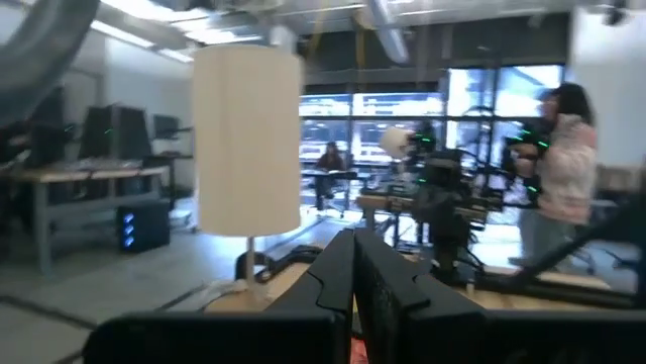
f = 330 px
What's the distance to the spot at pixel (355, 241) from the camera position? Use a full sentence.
The z-distance from the camera to the spot at pixel (355, 241) is 9.5 cm.
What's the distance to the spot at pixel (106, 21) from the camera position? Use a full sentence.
The z-distance from the camera to the spot at pixel (106, 21) is 377.3 cm.
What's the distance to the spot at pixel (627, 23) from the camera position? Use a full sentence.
The z-distance from the camera to the spot at pixel (627, 23) is 313.1 cm.
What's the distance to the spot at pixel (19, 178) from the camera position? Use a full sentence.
The z-distance from the camera to the spot at pixel (19, 178) is 281.9 cm.
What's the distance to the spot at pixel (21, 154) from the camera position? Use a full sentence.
The z-distance from the camera to the spot at pixel (21, 154) is 300.9 cm.
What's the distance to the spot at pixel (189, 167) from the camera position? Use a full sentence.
The z-distance from the camera to the spot at pixel (189, 167) is 494.3 cm.
